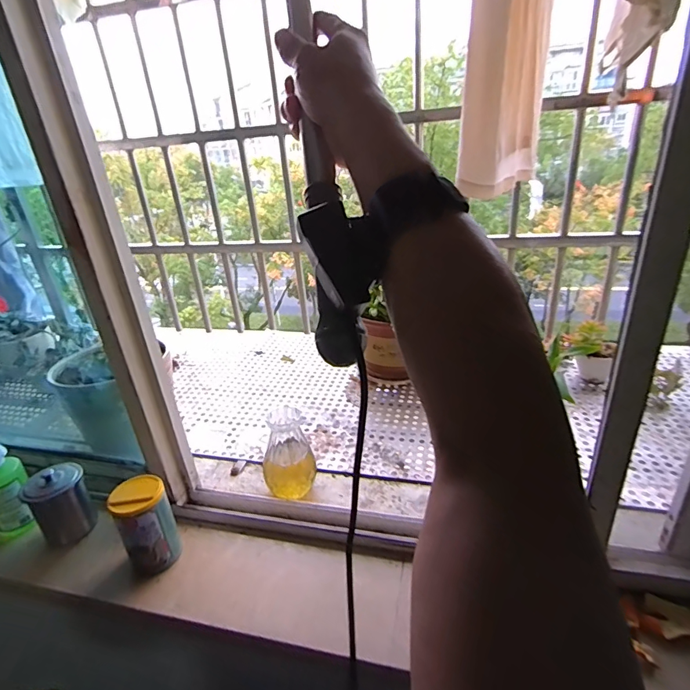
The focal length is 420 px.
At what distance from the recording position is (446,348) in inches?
8.95

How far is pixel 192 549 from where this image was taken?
0.60m

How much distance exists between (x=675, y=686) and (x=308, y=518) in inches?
17.48

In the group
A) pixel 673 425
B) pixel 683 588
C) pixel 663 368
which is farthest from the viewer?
pixel 663 368

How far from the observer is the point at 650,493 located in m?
0.70

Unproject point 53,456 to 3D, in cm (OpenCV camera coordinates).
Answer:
(-51.1, 19.4, 74.3)

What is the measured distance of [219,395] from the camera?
1.07m

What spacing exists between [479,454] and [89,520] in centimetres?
66.8

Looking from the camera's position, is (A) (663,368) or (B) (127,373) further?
(A) (663,368)

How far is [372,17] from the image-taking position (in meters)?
1.00

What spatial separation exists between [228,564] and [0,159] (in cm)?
113.7

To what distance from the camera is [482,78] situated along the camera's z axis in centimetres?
57.5

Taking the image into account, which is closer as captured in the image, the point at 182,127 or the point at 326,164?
the point at 326,164

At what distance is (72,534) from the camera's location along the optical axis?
63.2 cm

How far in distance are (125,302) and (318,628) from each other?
45.3 centimetres

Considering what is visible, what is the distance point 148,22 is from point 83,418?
40.06 inches

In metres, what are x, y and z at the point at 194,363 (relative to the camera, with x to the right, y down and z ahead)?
(-0.445, 0.054, 1.255)

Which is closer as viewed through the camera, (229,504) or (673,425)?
(229,504)

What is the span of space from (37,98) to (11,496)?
534mm

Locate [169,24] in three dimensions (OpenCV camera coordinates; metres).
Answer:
(-0.452, -0.822, 1.090)

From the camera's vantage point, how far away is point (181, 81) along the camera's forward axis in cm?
116.3

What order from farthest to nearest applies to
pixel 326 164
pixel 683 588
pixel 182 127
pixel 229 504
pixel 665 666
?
1. pixel 182 127
2. pixel 229 504
3. pixel 683 588
4. pixel 665 666
5. pixel 326 164

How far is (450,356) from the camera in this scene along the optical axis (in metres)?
0.23
